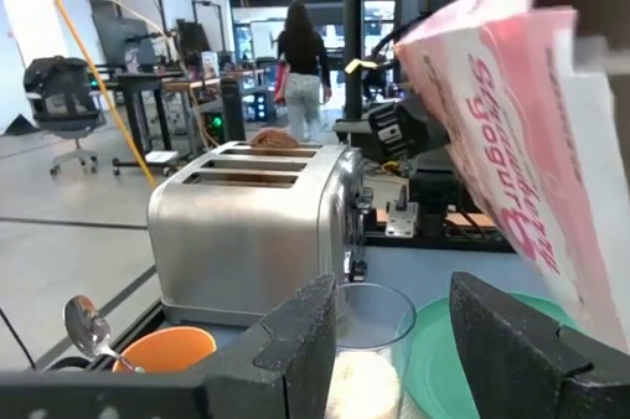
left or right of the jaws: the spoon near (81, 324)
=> Left, I think.
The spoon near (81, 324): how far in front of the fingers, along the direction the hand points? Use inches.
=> Roughly 6.5 in ahead of the tips.
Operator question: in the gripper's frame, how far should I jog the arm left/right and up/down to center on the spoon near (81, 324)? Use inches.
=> Move 8.8 in to the left and 4.7 in down.
